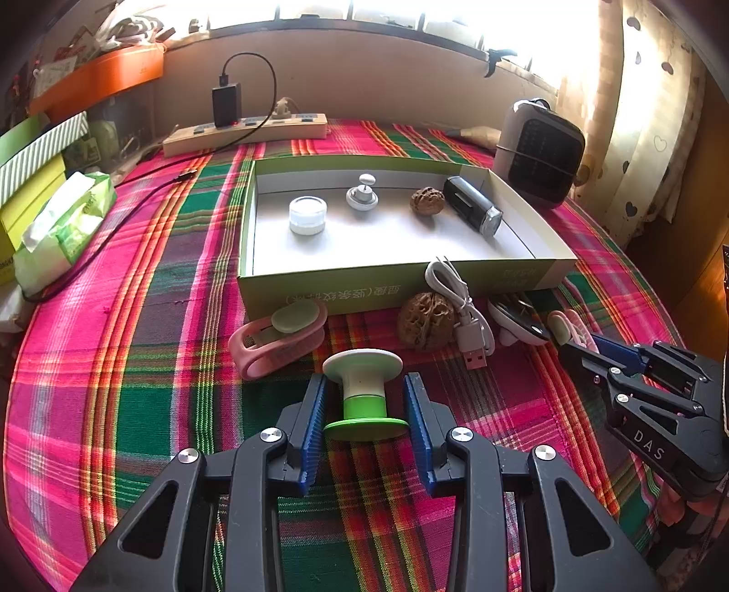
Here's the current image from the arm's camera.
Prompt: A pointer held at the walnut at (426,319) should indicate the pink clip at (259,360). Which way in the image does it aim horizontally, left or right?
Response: left

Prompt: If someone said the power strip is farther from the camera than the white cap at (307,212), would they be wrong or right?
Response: right

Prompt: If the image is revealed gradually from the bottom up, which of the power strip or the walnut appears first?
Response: the walnut

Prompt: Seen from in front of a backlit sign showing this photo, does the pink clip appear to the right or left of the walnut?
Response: left

